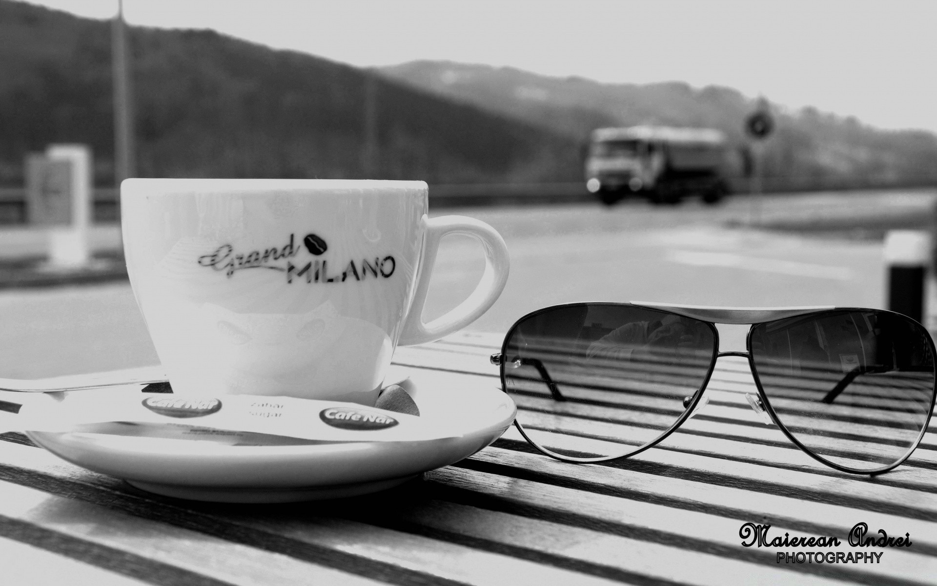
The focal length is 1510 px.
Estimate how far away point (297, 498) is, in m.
0.40
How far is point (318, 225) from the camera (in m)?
0.43
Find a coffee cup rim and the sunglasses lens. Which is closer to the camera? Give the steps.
Coffee cup rim: at (267, 186), depth: about 42.1 cm
Sunglasses lens: at (604, 375), depth: about 52.3 cm
Depths: 42.1 < 52.3
Answer: coffee cup rim
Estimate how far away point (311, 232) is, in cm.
42.8
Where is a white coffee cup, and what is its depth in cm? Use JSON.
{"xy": [290, 281], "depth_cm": 42.8}
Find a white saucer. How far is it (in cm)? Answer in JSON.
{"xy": [290, 459], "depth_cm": 38.0}
